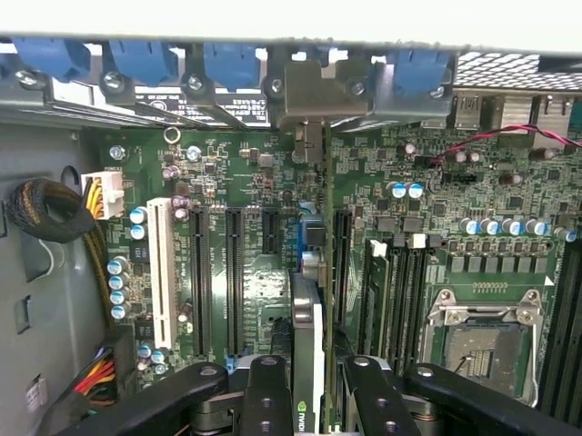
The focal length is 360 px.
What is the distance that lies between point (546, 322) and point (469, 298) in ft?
0.185

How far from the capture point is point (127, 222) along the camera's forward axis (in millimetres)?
203

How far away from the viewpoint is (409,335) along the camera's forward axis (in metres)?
0.222

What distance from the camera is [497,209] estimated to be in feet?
0.691

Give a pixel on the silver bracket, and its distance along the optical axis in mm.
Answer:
(314,101), 91 mm

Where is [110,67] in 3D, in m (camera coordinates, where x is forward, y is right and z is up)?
(0.086, -0.044, 0.037)

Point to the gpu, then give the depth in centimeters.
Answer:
(307, 331), 12.3 centimeters

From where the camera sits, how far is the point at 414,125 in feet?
0.643

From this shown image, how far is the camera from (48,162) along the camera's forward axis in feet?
0.535

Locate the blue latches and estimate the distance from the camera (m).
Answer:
(145,59), 0.075 m

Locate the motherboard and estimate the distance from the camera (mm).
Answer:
[246, 182], 202 mm

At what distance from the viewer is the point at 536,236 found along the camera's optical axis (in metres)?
0.215

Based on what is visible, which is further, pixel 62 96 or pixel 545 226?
pixel 545 226

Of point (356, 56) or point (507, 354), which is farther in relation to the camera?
point (507, 354)

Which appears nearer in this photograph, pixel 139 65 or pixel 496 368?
pixel 139 65

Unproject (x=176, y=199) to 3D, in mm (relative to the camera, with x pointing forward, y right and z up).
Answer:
(197, -62, 13)

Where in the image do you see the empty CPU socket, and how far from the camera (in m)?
[482, 341], 0.226 m

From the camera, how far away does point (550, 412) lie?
9.33 inches

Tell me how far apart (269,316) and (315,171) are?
0.092m

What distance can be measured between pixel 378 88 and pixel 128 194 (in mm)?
158

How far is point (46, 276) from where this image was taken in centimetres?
16.5

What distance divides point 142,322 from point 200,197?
0.275 feet
